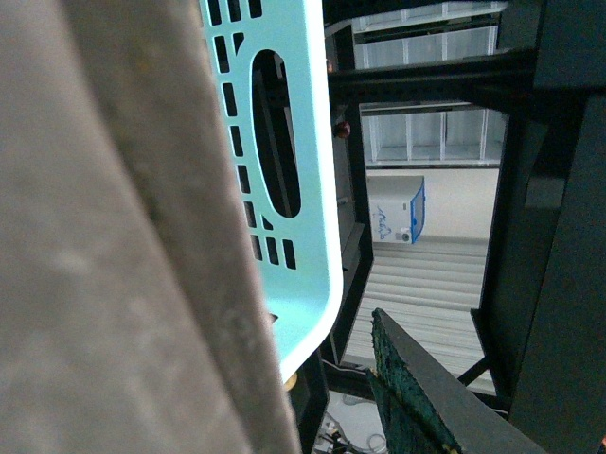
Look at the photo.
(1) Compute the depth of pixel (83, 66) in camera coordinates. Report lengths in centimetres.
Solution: Approx. 8.0 centimetres.
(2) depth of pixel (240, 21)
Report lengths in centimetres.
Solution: Approx. 22.6 centimetres.
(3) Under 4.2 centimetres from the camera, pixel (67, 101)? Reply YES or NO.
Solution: NO.
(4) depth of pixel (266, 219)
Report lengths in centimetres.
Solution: Approx. 27.8 centimetres.
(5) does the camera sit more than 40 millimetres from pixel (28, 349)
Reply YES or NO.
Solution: YES.
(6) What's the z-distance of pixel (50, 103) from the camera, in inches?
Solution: Approx. 2.9 inches.
